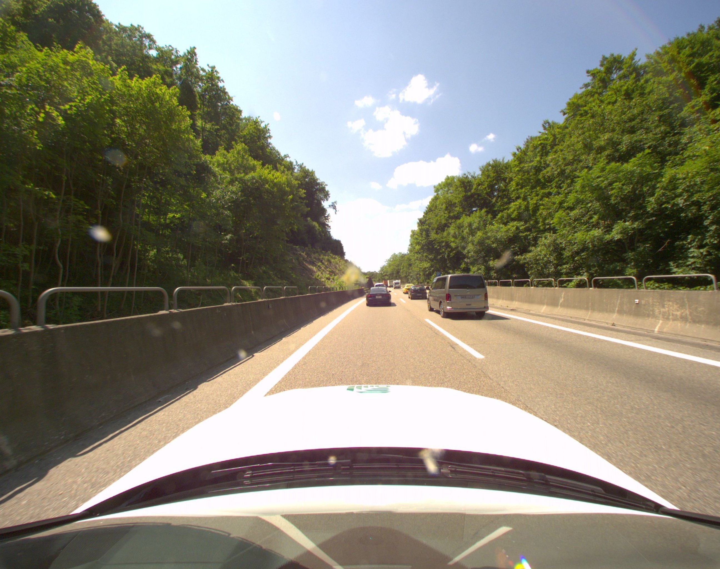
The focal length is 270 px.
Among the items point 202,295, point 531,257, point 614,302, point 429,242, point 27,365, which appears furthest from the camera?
point 429,242

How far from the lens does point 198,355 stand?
483 cm

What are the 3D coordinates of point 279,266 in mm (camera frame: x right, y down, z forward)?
(-13750, -2555, 43487)

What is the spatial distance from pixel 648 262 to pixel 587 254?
3781mm

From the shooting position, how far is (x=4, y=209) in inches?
390

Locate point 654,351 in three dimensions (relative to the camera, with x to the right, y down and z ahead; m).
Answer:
(6.04, 1.41, 5.61)

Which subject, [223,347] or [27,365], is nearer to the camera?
[27,365]

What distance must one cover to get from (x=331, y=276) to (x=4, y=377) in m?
61.0

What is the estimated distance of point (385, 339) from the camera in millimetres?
7520

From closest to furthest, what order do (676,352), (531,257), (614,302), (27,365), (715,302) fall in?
(27,365) → (676,352) → (715,302) → (614,302) → (531,257)

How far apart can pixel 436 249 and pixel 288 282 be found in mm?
26922

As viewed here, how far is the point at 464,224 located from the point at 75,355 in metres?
35.0

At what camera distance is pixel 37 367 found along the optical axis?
2.62 metres

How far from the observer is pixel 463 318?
11436 mm

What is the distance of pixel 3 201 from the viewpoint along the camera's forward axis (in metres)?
10.3

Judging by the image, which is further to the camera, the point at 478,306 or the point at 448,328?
the point at 478,306

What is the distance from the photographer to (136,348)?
366cm

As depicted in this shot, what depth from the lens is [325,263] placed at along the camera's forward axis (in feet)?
227

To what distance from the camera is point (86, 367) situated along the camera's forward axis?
120 inches

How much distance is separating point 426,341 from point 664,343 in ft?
17.7

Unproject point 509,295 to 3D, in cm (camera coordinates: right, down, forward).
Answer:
(863, 73, 1612)

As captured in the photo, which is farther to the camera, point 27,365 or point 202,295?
point 202,295

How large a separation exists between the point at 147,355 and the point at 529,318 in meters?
12.3
